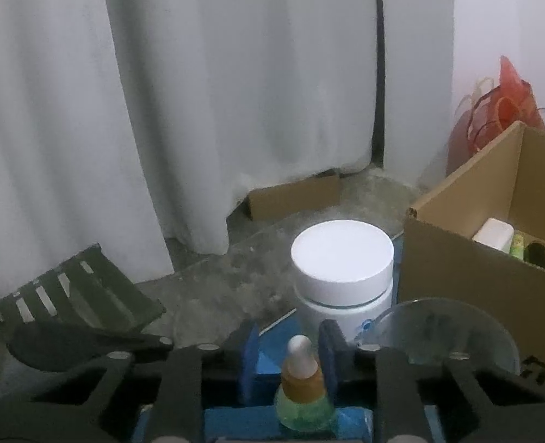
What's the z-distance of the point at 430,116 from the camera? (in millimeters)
It's 1234 mm away.

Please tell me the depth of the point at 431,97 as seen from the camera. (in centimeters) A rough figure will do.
Roughly 120 cm from the viewpoint.

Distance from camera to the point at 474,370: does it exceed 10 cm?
No.

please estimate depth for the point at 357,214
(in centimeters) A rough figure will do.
I'd say 127 cm.

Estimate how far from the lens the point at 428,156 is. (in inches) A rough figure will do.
Looks like 51 in.

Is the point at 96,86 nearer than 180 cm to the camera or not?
Yes.

